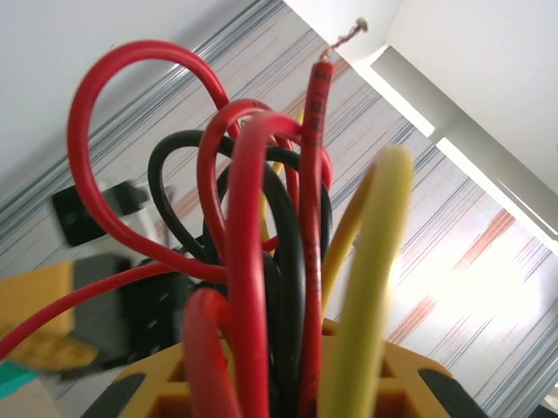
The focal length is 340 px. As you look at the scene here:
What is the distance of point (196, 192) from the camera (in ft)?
2.518

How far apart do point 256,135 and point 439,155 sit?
33.04 inches

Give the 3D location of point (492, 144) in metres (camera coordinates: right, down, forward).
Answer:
(1.383, -0.395, 2.148)

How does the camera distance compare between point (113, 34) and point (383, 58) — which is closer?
point (113, 34)

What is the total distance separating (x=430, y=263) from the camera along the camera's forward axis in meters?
0.750

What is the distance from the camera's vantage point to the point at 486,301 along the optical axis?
0.732 meters

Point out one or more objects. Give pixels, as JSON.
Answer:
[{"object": "cables", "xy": [262, 262]}]

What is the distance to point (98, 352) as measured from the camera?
0.567 ft

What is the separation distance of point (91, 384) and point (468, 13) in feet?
6.533

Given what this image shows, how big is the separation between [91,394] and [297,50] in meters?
0.888

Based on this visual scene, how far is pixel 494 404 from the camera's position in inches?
27.40

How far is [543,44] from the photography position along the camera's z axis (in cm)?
140.0

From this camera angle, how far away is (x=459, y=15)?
160.5cm

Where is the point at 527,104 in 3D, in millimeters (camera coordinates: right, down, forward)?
(1263, -512, 1688)

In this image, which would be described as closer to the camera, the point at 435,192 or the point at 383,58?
the point at 435,192

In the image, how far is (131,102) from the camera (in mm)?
763

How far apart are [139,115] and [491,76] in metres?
1.771

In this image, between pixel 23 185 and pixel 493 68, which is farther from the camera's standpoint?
pixel 493 68
